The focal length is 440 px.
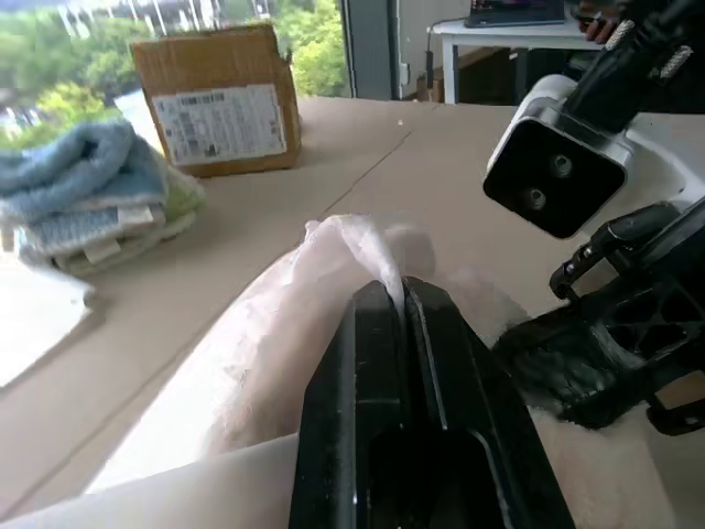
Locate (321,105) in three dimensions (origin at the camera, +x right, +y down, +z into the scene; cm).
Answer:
(-4.7, -23.9, 64.2)

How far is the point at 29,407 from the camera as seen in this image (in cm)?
24.0

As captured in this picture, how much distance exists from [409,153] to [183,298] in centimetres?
29.0

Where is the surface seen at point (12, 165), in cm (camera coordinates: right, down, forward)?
(-26.9, -7.9, 33.8)

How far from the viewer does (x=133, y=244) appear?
14.30 inches

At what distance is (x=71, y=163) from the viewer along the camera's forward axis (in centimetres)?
34.5

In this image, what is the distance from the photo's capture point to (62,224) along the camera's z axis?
0.338m

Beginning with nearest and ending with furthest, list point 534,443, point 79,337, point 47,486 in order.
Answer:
point 534,443, point 47,486, point 79,337

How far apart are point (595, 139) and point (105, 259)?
1.172ft

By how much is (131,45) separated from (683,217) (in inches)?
18.32

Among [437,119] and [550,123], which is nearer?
[550,123]

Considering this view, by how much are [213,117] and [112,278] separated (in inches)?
7.83

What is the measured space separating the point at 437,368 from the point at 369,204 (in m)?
0.340

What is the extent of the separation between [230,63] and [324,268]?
383mm

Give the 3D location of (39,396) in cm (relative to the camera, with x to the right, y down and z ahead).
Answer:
(-18.0, 7.5, 24.6)

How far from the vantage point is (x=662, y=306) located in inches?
5.02

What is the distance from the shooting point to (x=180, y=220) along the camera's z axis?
0.390m

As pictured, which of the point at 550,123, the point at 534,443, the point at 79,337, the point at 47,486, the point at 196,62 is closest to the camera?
the point at 534,443

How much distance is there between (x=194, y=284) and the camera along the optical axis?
325 mm

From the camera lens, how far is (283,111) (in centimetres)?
44.2

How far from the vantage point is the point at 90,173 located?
34.3 cm

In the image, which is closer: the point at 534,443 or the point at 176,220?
the point at 534,443

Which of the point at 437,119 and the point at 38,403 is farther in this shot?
the point at 437,119
